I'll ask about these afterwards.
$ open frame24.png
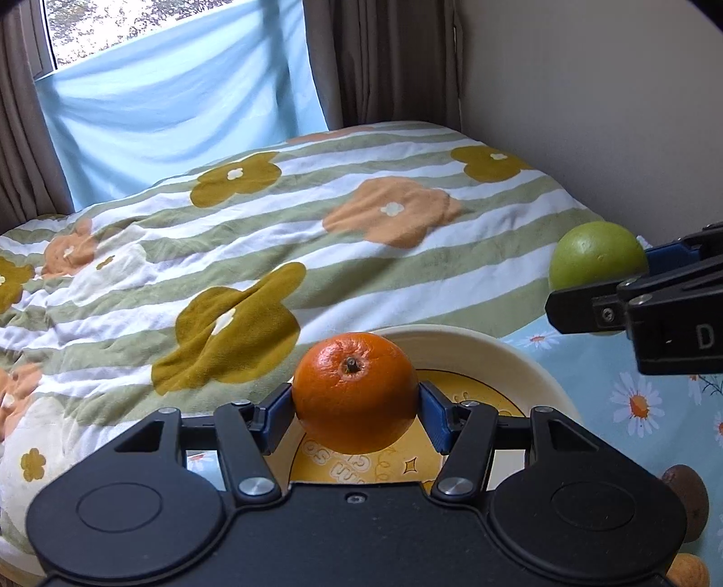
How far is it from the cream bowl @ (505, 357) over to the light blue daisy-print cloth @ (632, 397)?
approximately 13.3 cm
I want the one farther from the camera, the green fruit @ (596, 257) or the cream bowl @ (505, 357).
the cream bowl
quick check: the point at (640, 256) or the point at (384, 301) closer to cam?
the point at (640, 256)
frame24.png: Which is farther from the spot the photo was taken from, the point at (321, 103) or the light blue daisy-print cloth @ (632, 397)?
the point at (321, 103)
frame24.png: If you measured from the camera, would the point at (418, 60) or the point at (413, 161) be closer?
the point at (413, 161)
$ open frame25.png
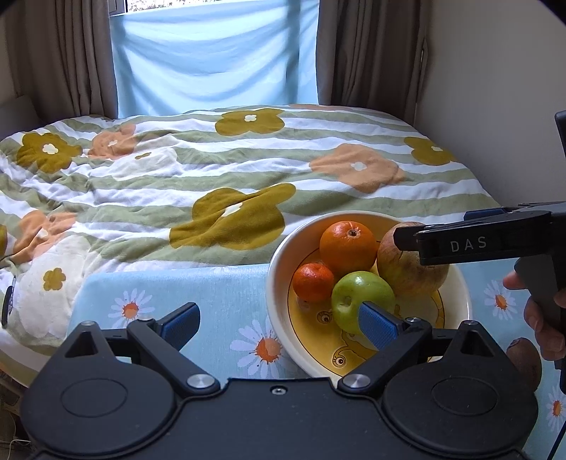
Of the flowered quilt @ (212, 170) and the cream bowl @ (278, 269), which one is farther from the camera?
the flowered quilt
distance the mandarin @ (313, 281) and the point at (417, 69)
approximately 138.4 cm
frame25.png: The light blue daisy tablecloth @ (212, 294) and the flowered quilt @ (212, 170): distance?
approximately 57.0 cm
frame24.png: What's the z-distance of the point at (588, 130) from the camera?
approximately 65.5 cm
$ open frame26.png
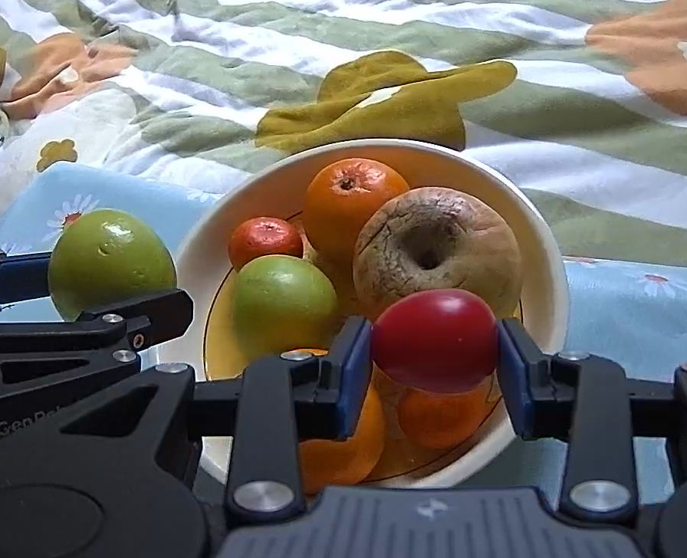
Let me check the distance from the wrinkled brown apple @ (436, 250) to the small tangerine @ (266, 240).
approximately 9.7 cm
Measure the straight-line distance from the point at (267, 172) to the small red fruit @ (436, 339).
approximately 20.9 cm
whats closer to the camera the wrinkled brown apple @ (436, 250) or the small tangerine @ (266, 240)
the wrinkled brown apple
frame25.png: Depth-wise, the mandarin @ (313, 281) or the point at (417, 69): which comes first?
the mandarin @ (313, 281)
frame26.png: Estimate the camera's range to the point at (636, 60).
approximately 58.4 cm
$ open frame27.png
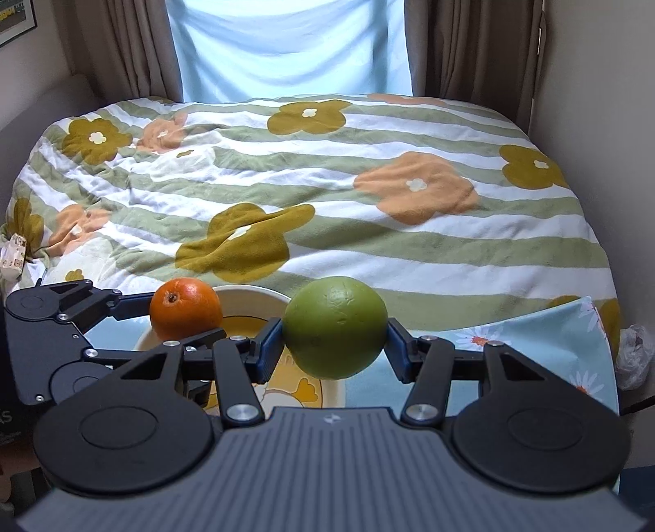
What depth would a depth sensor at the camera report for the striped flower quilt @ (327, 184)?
approximately 70.9 cm
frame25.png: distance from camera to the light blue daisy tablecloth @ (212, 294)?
approximately 25.2 cm
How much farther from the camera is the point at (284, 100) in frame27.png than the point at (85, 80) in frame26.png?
18.9 cm
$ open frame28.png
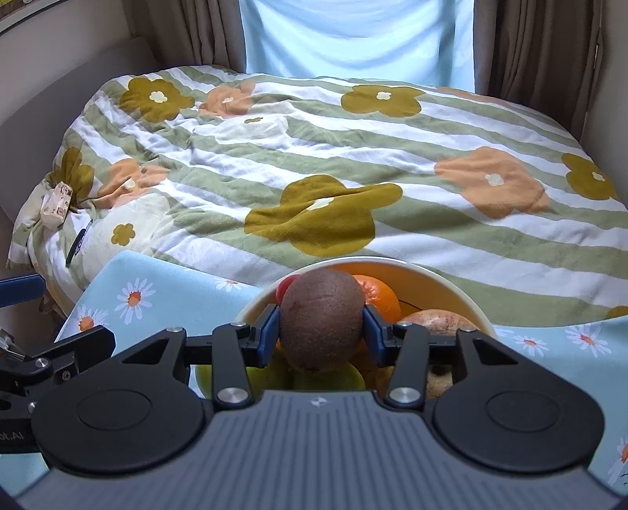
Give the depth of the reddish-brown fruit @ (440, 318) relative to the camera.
approximately 14.5 cm
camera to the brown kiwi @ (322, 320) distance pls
approximately 12.0 cm
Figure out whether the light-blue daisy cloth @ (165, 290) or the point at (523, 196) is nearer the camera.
the light-blue daisy cloth @ (165, 290)
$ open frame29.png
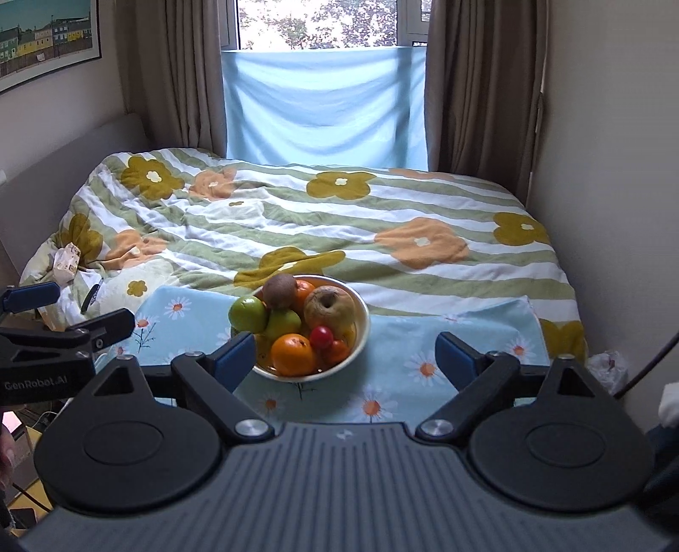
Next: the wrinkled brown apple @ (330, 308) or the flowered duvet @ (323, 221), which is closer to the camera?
the wrinkled brown apple
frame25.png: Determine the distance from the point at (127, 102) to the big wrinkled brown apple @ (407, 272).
approximately 159.2 cm
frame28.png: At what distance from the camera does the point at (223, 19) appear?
approximately 105.4 cm
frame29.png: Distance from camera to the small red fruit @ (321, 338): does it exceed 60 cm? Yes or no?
no
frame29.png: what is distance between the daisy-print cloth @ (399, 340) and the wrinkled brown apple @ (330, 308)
approximately 11.8 cm
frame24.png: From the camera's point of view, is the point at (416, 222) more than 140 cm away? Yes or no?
no
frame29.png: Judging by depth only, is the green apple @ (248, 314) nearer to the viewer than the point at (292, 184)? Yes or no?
yes
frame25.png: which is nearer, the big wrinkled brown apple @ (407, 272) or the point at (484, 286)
the big wrinkled brown apple @ (407, 272)
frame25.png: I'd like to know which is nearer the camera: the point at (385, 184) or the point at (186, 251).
the point at (186, 251)
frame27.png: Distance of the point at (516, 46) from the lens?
approximately 84.3 cm
